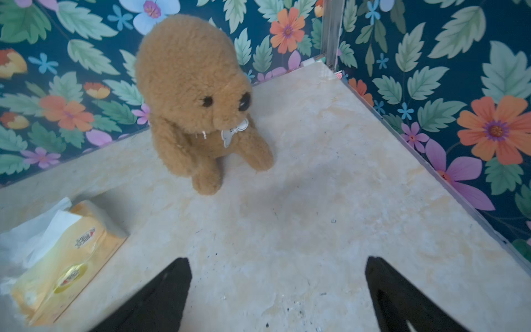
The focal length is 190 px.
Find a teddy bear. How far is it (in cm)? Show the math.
Position in the image: (195, 94)
Opposite edges: (149, 118), (251, 86)
Size in the image = sqrt((251 - 149)**2 + (118 - 86)**2) = 107 px
Real size ~ 11.5 cm
Distance = focal length * real size / size in the image = 190 * 11.5 / 107 = 20.4 cm
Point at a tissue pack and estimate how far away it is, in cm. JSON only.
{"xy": [66, 253], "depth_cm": 26.1}
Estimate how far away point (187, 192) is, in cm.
33.5
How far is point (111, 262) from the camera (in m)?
0.292
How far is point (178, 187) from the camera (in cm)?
34.4
